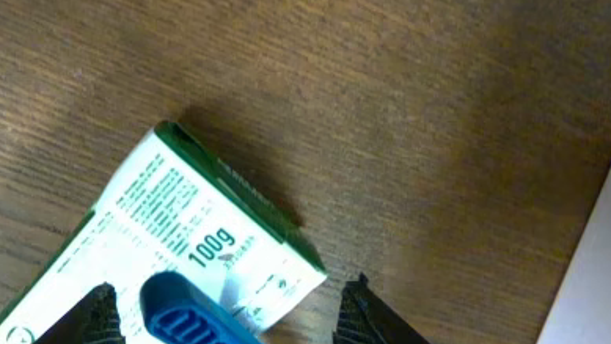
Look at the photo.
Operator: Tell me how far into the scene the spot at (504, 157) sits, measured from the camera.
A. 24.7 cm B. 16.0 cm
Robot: B
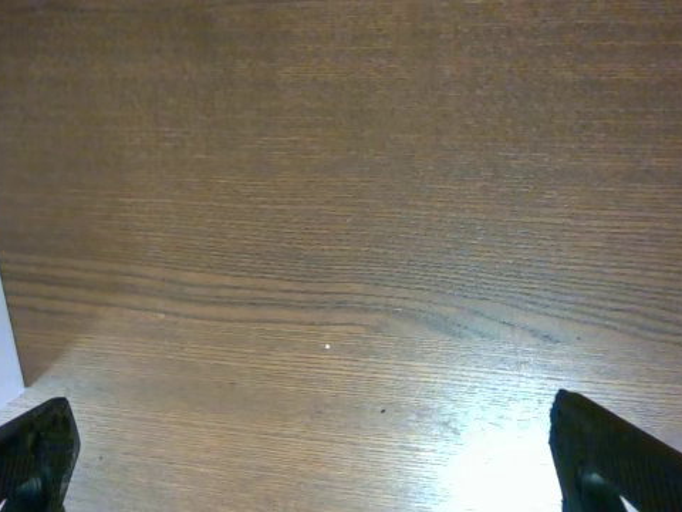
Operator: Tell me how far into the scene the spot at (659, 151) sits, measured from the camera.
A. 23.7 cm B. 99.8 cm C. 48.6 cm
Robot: A
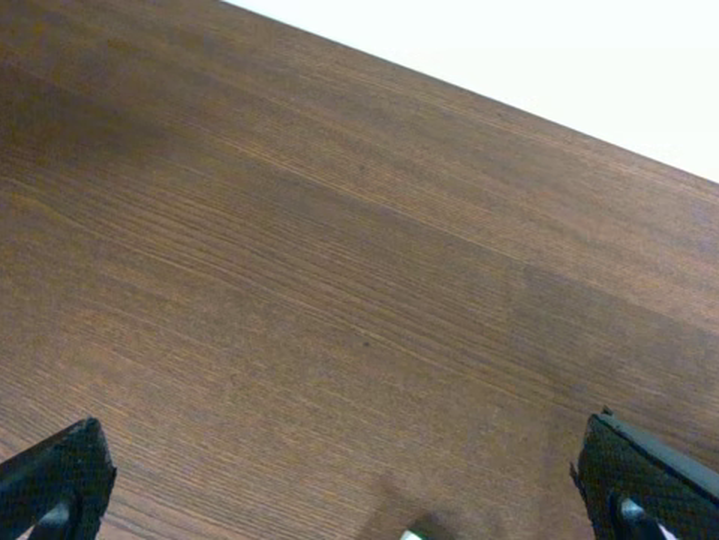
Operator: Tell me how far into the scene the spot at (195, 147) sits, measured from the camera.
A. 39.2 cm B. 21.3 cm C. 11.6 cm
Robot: A
